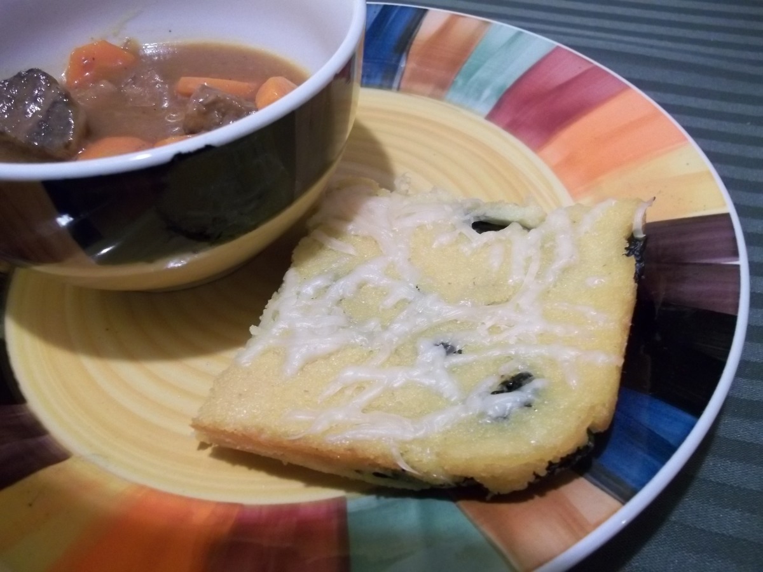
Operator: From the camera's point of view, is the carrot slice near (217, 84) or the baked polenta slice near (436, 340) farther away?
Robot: the carrot slice
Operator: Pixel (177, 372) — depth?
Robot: around 30.6 cm
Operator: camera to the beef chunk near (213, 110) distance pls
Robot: around 31.5 cm
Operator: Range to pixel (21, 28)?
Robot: around 36.5 cm
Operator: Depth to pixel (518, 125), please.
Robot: around 36.3 cm
